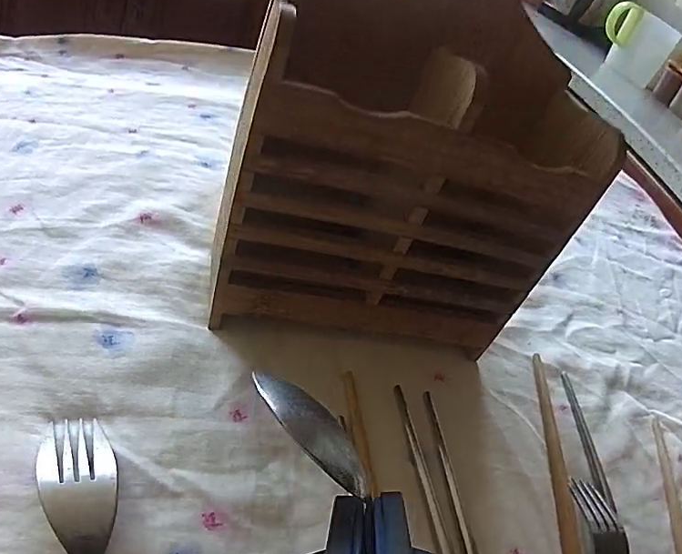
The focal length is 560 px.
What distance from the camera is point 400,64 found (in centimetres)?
23.1

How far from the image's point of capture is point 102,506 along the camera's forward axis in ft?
0.509

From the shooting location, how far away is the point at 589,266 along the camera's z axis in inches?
16.10

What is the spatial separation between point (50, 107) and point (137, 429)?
257 millimetres

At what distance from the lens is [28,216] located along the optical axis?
0.840ft

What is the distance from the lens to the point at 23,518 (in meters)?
0.152

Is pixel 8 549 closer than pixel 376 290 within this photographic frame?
Yes

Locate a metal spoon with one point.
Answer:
[311, 430]

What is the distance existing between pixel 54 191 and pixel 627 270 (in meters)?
0.429

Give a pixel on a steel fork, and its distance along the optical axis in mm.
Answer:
(79, 498), 154 mm

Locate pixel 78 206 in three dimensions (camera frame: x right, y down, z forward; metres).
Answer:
(-0.137, -0.041, 0.272)

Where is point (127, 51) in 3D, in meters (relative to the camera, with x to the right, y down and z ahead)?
(-0.177, -0.194, 0.421)

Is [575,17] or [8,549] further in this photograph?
[575,17]

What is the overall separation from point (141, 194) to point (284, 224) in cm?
12.2

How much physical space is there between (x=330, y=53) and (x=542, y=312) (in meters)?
0.209

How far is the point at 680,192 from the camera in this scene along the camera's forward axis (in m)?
0.586

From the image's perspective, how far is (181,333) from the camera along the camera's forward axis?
233 millimetres

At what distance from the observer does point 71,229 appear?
0.257m

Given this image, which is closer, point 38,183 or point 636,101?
point 38,183

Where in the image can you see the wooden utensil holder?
(416, 180)
